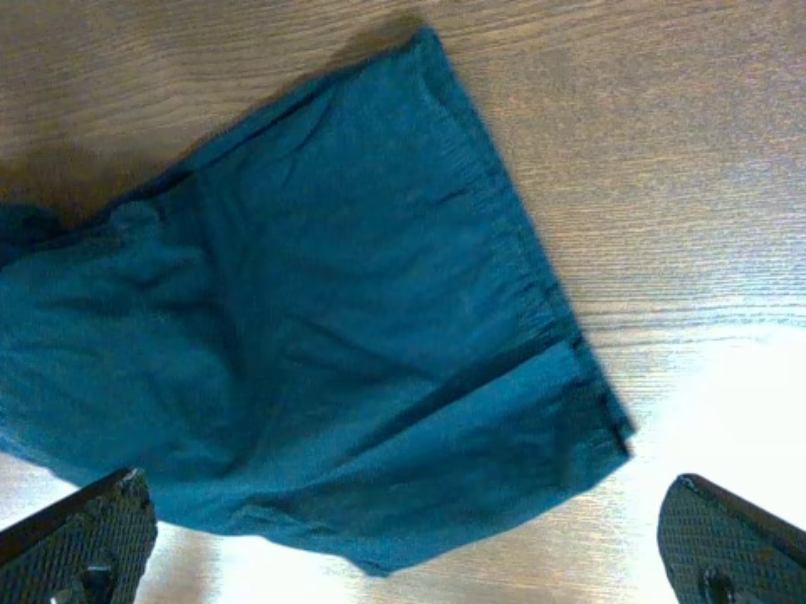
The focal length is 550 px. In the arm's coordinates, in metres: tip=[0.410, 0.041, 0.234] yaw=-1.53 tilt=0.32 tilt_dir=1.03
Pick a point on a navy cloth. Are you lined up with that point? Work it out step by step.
Navy cloth: at (289, 338)
Going straight down, the gripper lands at: (519, 261)
Error right in the picture ~ -0.152 m
Error up in the picture ~ -0.061 m
Picture right, in the arm's axes = (cos(yaw), sin(yaw)) = (cos(-1.53), sin(-1.53)) = (0.041, -0.999)
Picture up, in the arm's axes = (-sin(yaw), cos(yaw)) = (0.999, 0.041)
Move = error right * picture right + error up * picture up = -0.152 * (0.041, -0.999) + (-0.061) * (0.999, 0.041) = (-0.067, 0.149) m
New position = tip + move = (0.410, 0.041) + (-0.067, 0.149) = (0.343, 0.190) m
Distance to move = sqrt((-0.067)**2 + 0.149**2) = 0.163 m
Lined up (within 0.02 m)? 0.163 >= 0.02, so no
